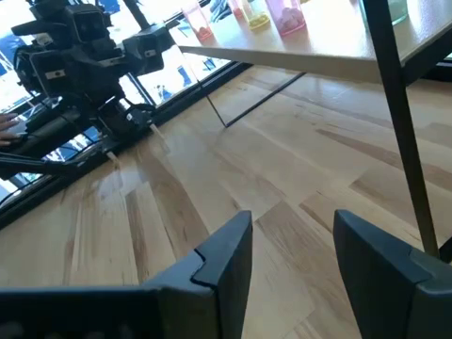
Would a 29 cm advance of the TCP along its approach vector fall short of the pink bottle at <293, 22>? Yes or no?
no
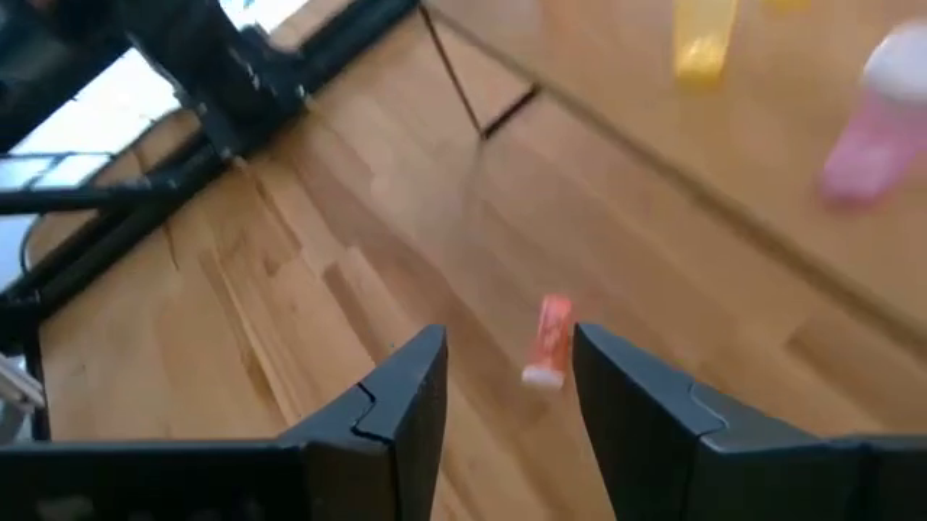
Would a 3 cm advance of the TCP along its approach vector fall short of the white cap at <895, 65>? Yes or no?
yes
